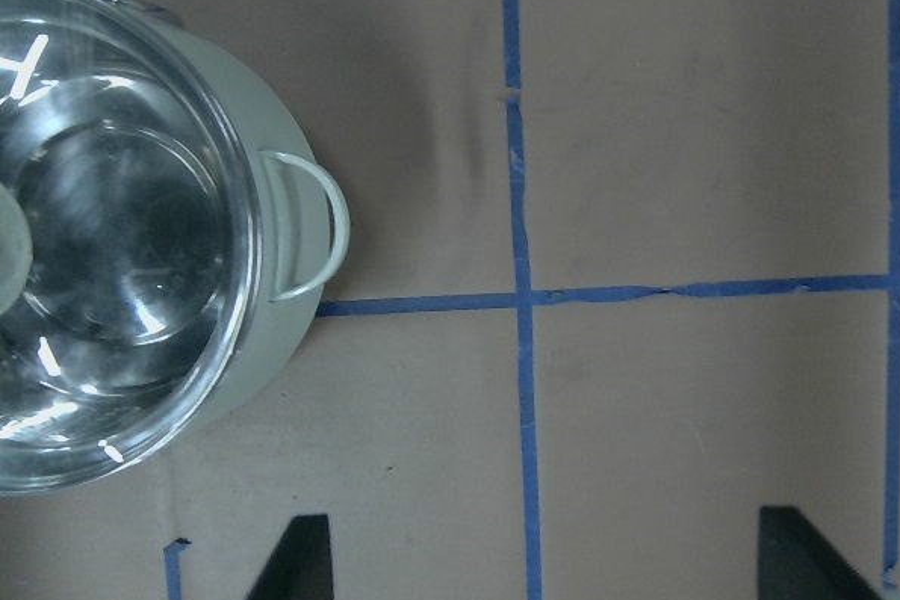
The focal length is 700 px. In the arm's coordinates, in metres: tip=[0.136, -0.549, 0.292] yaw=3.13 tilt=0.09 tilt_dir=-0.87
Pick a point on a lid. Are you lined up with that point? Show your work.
Lid: at (129, 241)
Going straight down, the gripper lands at: (533, 349)
Gap right in the picture ≈ -0.238 m
Gap up in the picture ≈ 0.074 m
Picture right, in the arm's axes = (cos(yaw), sin(yaw)) = (cos(3.13), sin(3.13)) = (-1.000, 0.012)
Picture up, in the arm's axes = (-sin(yaw), cos(yaw)) = (-0.012, -1.000)
Move = gap right × picture right + gap up × picture up = -0.238 × (-1.000, 0.012) + 0.074 × (-0.012, -1.000) = (0.237, -0.077) m
Target = tip + move = (0.136, -0.549) + (0.237, -0.077) = (0.373, -0.626) m
Distance to move = √(0.237² + (-0.077)²) = 0.249 m
Lined up (within 0.02 m)? 0.249 ≥ 0.02, so no
